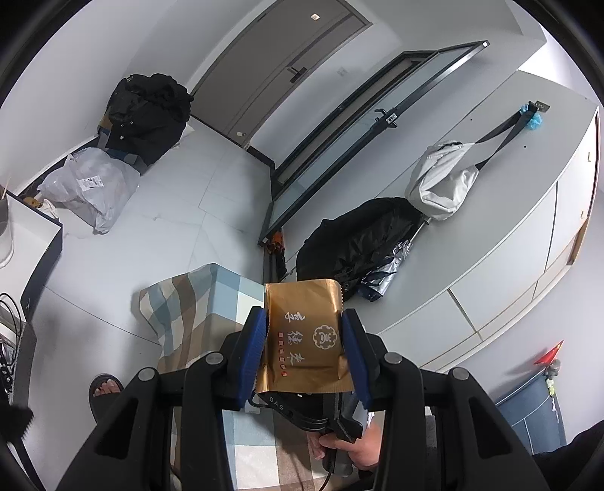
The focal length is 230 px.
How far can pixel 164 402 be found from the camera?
2.40 inches

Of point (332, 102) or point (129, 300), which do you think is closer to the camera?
point (129, 300)

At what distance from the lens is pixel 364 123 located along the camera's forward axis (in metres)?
1.199

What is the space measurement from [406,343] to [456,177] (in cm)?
62.3

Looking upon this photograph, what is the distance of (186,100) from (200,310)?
1.028 metres

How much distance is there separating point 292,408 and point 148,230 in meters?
0.879

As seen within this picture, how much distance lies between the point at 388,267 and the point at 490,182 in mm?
449

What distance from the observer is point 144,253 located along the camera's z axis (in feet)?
2.332

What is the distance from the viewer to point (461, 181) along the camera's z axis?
0.561 m

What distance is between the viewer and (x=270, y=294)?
121 millimetres

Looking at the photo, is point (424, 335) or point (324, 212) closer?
point (424, 335)

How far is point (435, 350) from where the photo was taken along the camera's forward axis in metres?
0.995

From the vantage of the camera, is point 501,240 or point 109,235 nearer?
point 501,240

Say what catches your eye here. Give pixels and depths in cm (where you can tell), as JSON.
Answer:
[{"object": "checked table", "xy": [211, 298], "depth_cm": 33.1}, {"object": "sandal", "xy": [103, 406]}, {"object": "gold snack wrapper", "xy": [304, 336], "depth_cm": 11.1}]

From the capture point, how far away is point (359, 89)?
1679mm

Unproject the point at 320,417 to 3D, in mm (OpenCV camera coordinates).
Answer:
(18, 147, 178)

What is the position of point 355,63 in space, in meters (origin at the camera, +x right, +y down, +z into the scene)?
(0.541, -1.948, 1.683)

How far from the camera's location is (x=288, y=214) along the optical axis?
45.46 inches
